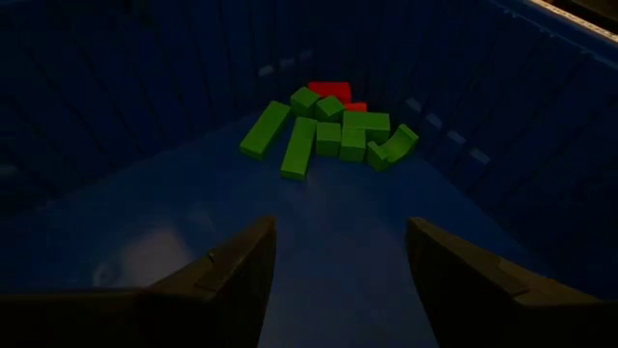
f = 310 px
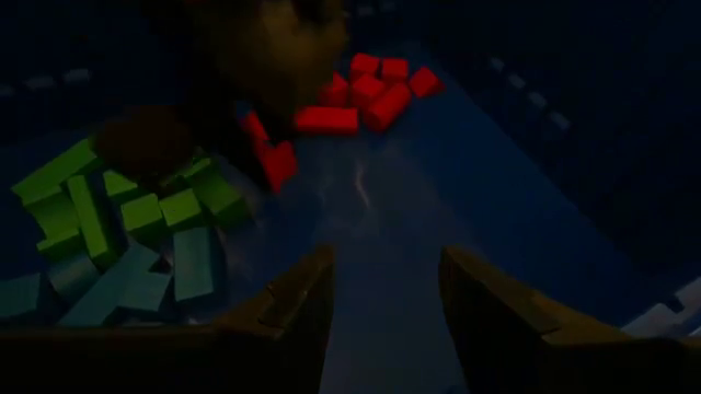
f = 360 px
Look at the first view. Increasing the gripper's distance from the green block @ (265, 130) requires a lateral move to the right.
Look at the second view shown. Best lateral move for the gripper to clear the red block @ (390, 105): left.
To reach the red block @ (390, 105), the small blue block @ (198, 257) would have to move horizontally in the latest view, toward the right.
